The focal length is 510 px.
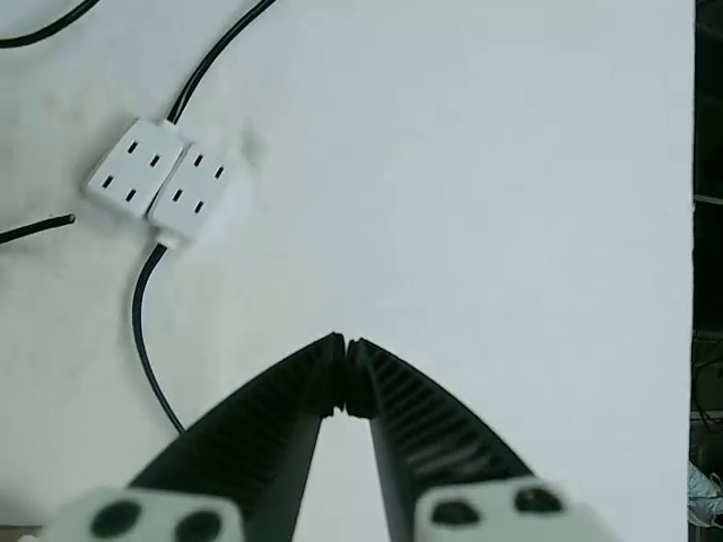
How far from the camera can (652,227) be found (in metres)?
0.42

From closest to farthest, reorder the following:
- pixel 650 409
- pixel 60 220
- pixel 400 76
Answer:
pixel 60 220
pixel 400 76
pixel 650 409

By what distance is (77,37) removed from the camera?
26.1 cm

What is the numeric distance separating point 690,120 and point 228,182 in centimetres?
39.8

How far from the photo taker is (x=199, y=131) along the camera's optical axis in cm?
28.5

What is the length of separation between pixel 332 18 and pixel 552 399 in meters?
0.30

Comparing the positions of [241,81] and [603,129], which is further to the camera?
[603,129]

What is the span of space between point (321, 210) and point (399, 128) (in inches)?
3.05

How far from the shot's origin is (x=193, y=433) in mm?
94

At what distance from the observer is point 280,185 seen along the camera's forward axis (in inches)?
12.00

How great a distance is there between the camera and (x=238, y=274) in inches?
11.66

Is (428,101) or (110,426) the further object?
(428,101)

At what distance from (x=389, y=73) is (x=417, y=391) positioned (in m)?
0.27

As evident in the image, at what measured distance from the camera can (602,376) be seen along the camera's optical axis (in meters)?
0.40

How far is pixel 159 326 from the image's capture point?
28.0 centimetres

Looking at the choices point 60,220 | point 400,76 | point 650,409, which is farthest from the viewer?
point 650,409

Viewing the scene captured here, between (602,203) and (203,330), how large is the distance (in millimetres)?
313

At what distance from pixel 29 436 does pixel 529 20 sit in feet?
1.34

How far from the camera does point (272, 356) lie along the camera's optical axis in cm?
30.2

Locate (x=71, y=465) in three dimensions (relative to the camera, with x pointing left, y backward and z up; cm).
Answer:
(14.5, -26.3, -10.3)

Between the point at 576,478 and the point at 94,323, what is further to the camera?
the point at 576,478

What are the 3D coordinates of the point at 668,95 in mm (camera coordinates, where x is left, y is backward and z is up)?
(-263, -432, 142)

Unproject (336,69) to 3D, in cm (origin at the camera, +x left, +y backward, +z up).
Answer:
(1.2, -31.7, 12.0)
